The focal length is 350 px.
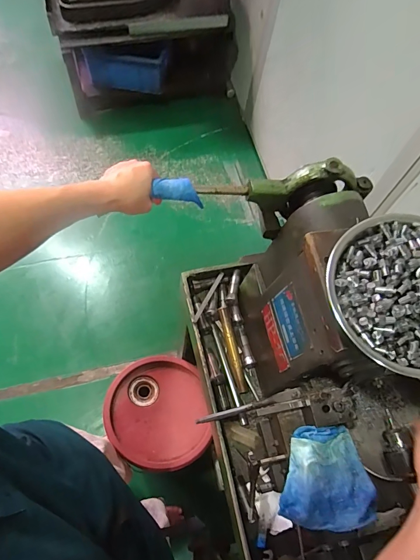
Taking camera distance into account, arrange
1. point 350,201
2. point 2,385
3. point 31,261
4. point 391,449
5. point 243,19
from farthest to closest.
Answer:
point 243,19 → point 31,261 → point 2,385 → point 350,201 → point 391,449

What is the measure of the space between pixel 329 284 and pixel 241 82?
1.776m

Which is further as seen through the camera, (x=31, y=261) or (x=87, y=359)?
(x=31, y=261)

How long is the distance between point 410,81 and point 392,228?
1173 millimetres

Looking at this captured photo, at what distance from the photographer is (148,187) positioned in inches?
20.01

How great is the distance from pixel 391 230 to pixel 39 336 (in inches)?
51.72

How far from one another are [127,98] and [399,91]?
113.0 centimetres

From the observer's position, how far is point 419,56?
4.280ft

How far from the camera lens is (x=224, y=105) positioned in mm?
1891

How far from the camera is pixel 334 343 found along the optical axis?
1.320ft

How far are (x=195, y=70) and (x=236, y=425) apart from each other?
5.248 ft

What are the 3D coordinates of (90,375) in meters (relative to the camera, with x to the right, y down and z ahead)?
(-0.448, 0.365, 1.248)

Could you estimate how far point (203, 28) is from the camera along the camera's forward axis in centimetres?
162.4

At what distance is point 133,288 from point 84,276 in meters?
0.211

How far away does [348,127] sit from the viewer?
147.9cm

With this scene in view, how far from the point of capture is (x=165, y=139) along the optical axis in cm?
184.9

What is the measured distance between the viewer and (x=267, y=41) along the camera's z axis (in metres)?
1.621

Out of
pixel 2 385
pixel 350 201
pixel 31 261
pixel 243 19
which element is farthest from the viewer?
pixel 243 19

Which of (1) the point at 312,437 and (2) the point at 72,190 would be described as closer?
(1) the point at 312,437

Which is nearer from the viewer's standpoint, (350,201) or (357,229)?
(357,229)

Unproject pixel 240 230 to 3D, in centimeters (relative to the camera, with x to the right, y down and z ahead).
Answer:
(12.5, -18.5, 160.3)

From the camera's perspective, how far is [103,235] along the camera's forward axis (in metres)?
1.532

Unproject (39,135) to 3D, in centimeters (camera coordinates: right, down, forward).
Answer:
(-79.7, -63.8, 176.2)
